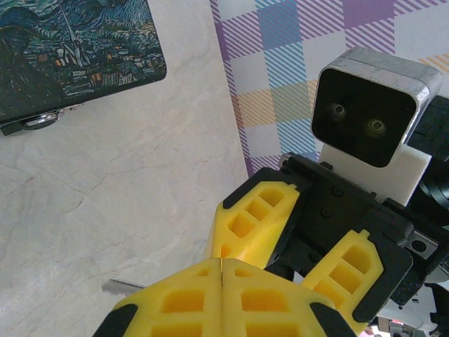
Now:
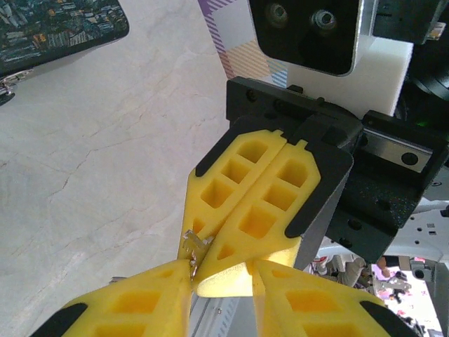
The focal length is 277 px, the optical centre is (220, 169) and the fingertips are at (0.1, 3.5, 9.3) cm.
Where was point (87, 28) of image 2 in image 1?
[134, 71]
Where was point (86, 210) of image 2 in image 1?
[93, 232]
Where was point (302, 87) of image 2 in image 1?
[333, 165]
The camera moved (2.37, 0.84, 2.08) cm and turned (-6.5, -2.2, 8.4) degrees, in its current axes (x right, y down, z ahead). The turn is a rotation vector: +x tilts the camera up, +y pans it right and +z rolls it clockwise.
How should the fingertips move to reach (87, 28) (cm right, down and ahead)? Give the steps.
In image 1: (134, 71)
Lens distortion: small
With the camera's turn undone = (134, 71) rotated by (6.5, 2.2, -8.4) degrees = (126, 49)
Disparity in x = 126 - 87 = 39 px
Pixels from centre = 126 - 220 = -94 px
Depth = (focal length × move right - pixels from centre × move ahead) / disparity = (277 × 2.37 - (-94) × 2.08) / 39 = (656.49 - (-195.52)) / 39 = 852.01 / 39 = 21.8 cm
Right of the camera ≈ -10.6 cm
Down from the camera ≈ -11.3 cm
Offset = (right, down, depth) - fingertips = (-10.6, -11.3, 21.8) - (0.1, 3.5, 9.3) = (-10.7, -14.8, 12.5) cm
Between the fingers? no
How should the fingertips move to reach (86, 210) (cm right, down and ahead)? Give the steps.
In image 1: (93, 232)
Lens distortion: small
With the camera's turn undone = (93, 232) rotated by (6.5, 2.2, -8.4) degrees = (116, 215)
Disparity in x = 116 - 86 = 30 px
Pixels from centre = 116 - 220 = -104 px
Depth = (focal length × move right - pixels from centre × move ahead) / disparity = (277 × 2.37 - (-104) × 2.08) / 30 = (656.49 - (-216.32)) / 30 = 872.81 / 30 = 29.1 cm
Right of the camera ≈ -14.2 cm
Down from the camera ≈ 4.4 cm
Offset = (right, down, depth) - fingertips = (-14.2, 4.4, 29.1) - (0.1, 3.5, 9.3) = (-14.3, 0.9, 19.8) cm
Between the fingers? no
